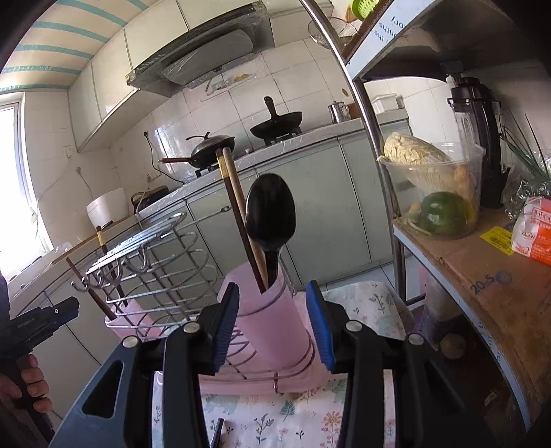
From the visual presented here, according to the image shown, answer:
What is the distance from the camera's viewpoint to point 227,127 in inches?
53.75

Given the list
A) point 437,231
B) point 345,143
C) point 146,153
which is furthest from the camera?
point 146,153

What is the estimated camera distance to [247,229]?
0.489 ft

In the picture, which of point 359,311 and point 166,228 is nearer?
point 166,228

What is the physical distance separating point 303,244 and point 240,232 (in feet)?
2.83

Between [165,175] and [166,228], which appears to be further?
[165,175]

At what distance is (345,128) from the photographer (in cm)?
80.6

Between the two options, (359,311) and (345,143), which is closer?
(359,311)

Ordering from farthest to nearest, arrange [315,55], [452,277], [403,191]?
[315,55]
[403,191]
[452,277]

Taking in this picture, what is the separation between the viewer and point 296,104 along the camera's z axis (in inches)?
49.96

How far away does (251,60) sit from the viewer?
1147 mm

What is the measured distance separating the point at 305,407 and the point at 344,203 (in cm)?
88.2

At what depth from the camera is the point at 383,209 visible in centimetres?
93.5

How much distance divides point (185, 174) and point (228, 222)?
79.2cm

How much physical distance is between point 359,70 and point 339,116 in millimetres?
857

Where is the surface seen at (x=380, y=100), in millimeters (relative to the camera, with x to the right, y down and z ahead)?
(479, -603, 730)

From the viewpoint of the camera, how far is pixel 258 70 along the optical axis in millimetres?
1181

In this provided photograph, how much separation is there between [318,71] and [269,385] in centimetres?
165.6

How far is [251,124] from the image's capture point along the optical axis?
1.35 m

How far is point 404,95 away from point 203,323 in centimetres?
109.0

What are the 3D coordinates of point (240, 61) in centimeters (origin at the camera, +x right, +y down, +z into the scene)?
(-24.4, -124.1, 113.6)

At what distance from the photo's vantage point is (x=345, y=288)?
349mm

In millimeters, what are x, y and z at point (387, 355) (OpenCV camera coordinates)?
(43, 46, 62)
